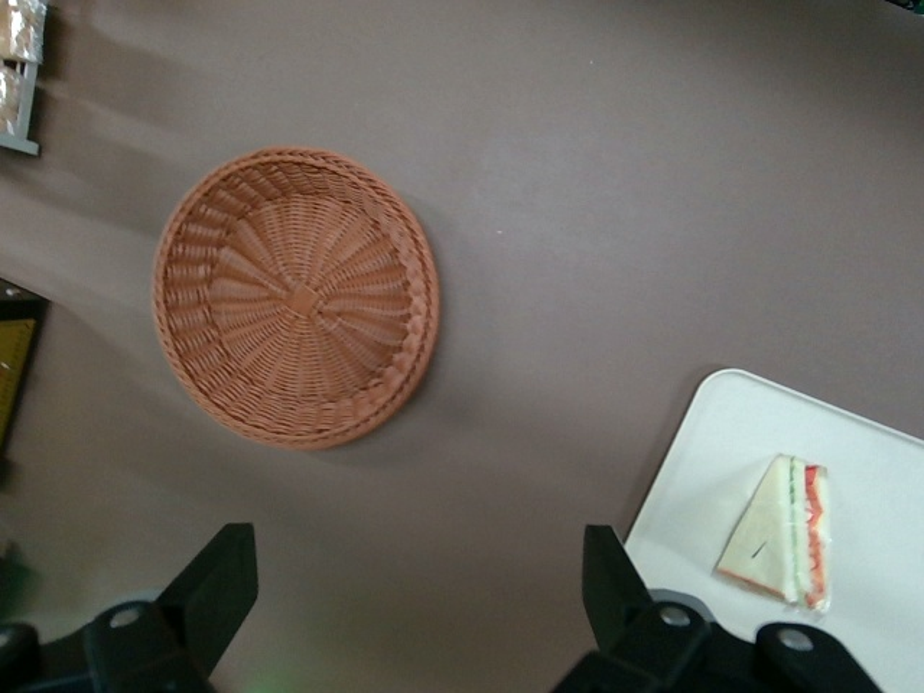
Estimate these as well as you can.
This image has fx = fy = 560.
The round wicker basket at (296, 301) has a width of 290 millimeters.
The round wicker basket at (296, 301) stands 57 millimeters high.
